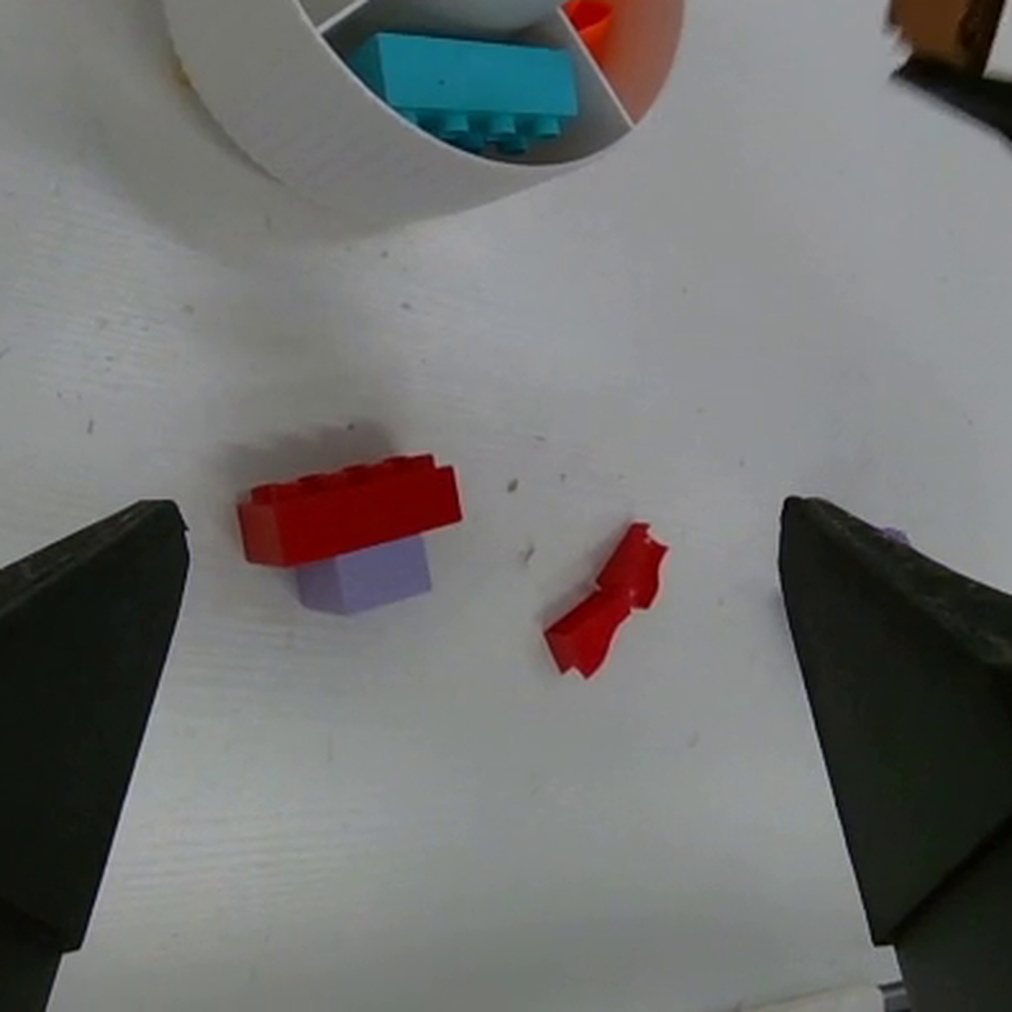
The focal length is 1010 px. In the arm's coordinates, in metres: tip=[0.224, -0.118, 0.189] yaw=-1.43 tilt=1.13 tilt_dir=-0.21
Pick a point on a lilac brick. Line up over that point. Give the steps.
Lilac brick: pixel (385, 575)
Going straight down, the gripper lands at: (134, 530)
Error right in the image: about 0.070 m
Error up in the image: about -0.015 m
Image right, in the arm's axes = (cos(yaw), sin(yaw)) = (cos(-1.43), sin(-1.43)) = (0.140, -0.990)
Image up, in the arm's axes = (-sin(yaw), cos(yaw)) = (0.990, 0.140)
Move = error right * image right + error up * image up = 0.070 * (0.140, -0.990) + (-0.015) * (0.990, 0.140) = (-0.005, -0.071) m
Target = tip + move = (0.224, -0.118) + (-0.005, -0.071) = (0.219, -0.189) m
Distance to move = sqrt((-0.005)^2 + (-0.071)^2) = 0.071 m
Lined up to begin with (within 0.02 m)? 0.071 >= 0.02, so no
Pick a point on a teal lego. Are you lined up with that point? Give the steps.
Teal lego: pixel (488, 96)
Going straight down, the gripper lands at: (134, 530)
Error right in the image: about 0.065 m
Error up in the image: about 0.117 m
Image right, in the arm's axes = (cos(yaw), sin(yaw)) = (cos(-1.43), sin(-1.43)) = (0.140, -0.990)
Image up, in the arm's axes = (-sin(yaw), cos(yaw)) = (0.990, 0.140)
Move = error right * image right + error up * image up = 0.065 * (0.140, -0.990) + 0.117 * (0.990, 0.140) = (0.125, -0.048) m
Target = tip + move = (0.224, -0.118) + (0.125, -0.048) = (0.349, -0.166) m
Distance to move = sqrt(0.125^2 + (-0.048)^2) = 0.134 m
Lined up (within 0.02 m)? 0.134 >= 0.02, so no
